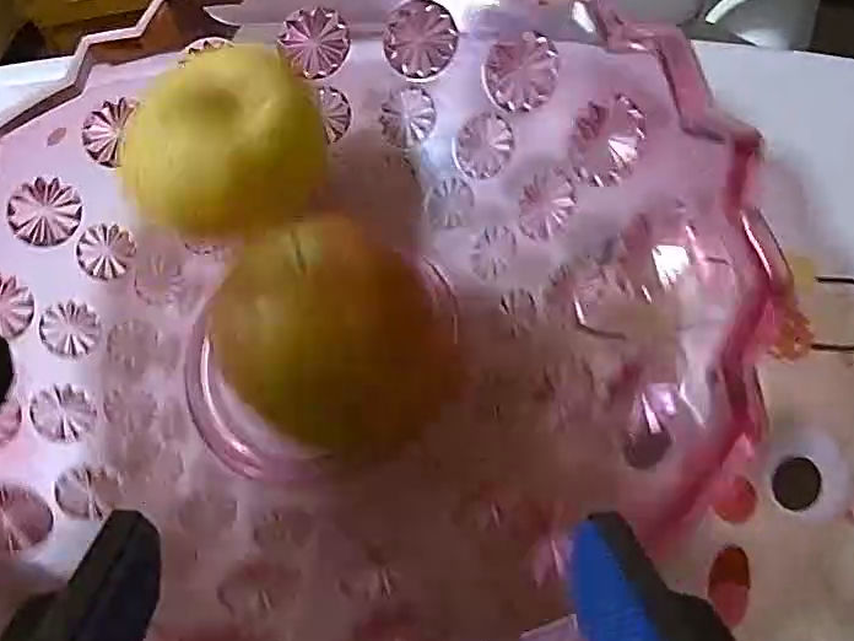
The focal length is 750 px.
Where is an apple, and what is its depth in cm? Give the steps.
Location: (222, 141)
Edges: (120, 172), (319, 115)
Apparent size = sqrt((319 - 120)**2 + (172 - 115)**2) = 207 px
Actual size ~ 6.8 cm
Distance from the camera = focal length * actual size / apparent size = 750 * 6.8 / 207 = 24.6 cm
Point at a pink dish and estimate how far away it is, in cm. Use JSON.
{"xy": [542, 146], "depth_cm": 23.8}
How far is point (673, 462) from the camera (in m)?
0.163
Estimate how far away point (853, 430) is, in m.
0.206
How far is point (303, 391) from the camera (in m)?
0.201
